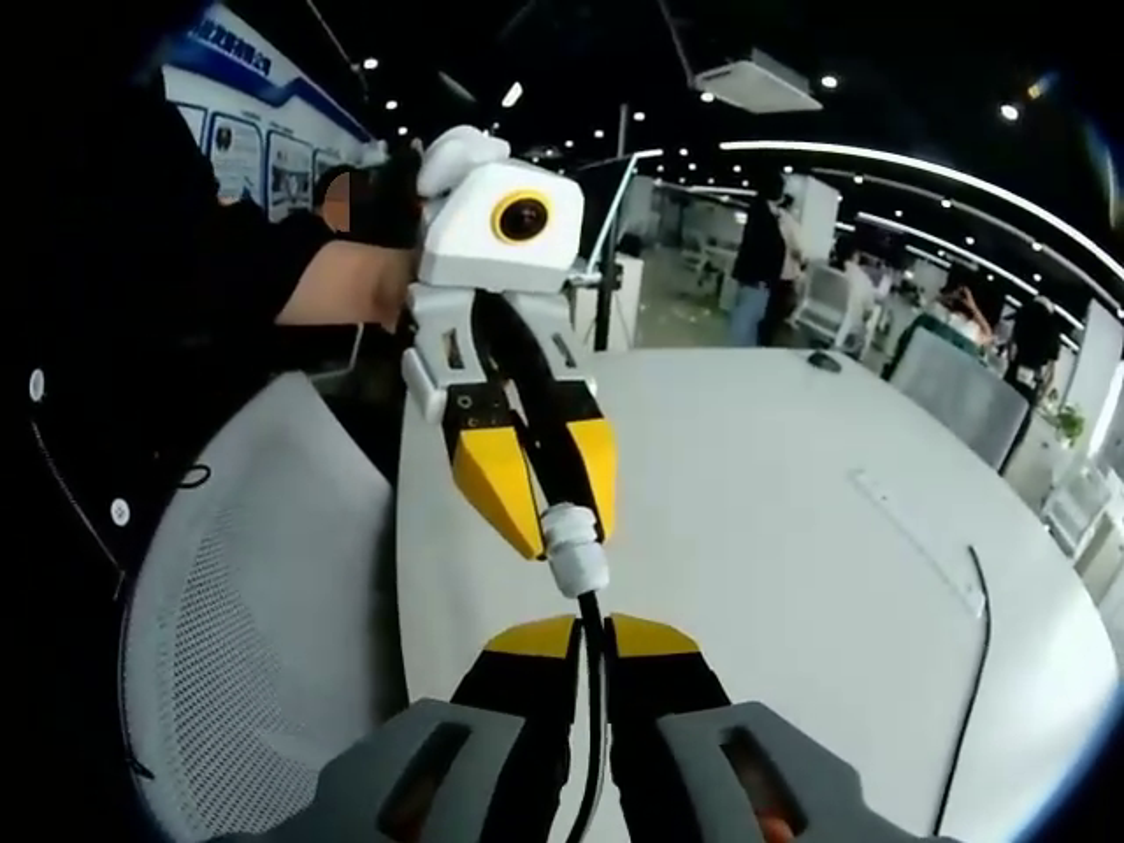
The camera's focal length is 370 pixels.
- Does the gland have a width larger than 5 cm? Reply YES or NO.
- NO
